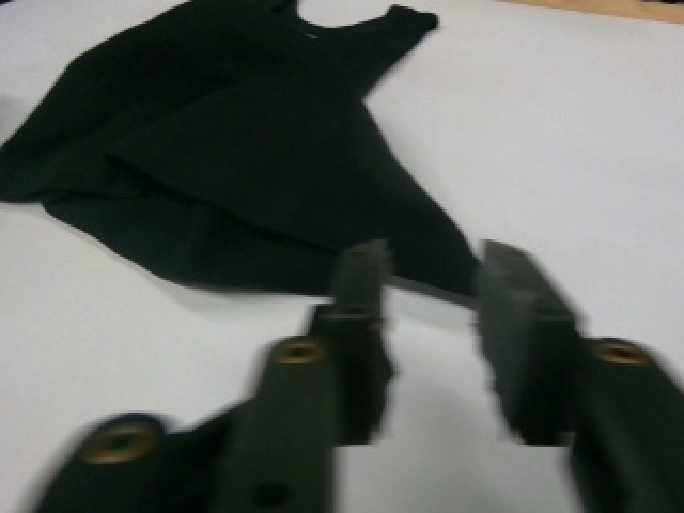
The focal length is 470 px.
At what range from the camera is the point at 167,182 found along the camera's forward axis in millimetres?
261

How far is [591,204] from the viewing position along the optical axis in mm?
229

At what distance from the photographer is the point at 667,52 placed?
1.058 feet

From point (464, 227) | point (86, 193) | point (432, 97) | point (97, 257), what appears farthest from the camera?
point (432, 97)

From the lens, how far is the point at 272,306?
0.707 feet

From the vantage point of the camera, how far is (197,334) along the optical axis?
212 mm

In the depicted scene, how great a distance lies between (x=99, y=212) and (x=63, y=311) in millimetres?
64

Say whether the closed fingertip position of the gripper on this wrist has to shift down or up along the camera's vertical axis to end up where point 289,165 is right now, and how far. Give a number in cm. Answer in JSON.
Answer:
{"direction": "up", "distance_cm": 5.6}

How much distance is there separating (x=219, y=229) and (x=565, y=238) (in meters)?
0.17

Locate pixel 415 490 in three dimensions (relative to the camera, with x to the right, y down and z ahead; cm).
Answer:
(2.5, 7.9, 15.5)

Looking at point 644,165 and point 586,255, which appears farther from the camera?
point 644,165

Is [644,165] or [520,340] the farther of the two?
[644,165]

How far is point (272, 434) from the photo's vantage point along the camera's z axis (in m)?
0.06

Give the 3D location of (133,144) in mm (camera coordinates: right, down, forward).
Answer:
(-118, -64, 276)

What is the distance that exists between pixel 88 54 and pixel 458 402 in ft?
1.00

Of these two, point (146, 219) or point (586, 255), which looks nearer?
point (586, 255)

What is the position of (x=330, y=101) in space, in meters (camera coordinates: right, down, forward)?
(-0.006, -0.091, 0.275)

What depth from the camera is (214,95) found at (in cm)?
28.7

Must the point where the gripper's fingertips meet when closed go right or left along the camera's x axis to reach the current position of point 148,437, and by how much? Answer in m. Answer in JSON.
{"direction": "left", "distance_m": 0.043}

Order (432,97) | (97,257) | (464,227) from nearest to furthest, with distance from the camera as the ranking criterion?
(464,227) → (97,257) → (432,97)

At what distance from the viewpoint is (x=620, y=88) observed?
0.975 feet

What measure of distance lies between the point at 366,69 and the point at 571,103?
0.489ft

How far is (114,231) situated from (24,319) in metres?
0.06

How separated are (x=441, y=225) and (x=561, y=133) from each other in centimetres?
11.9

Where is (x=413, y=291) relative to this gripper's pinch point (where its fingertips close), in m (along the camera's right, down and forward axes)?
(0.013, 0.010, 0.098)

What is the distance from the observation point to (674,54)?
12.53 inches

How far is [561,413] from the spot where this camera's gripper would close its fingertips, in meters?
0.04
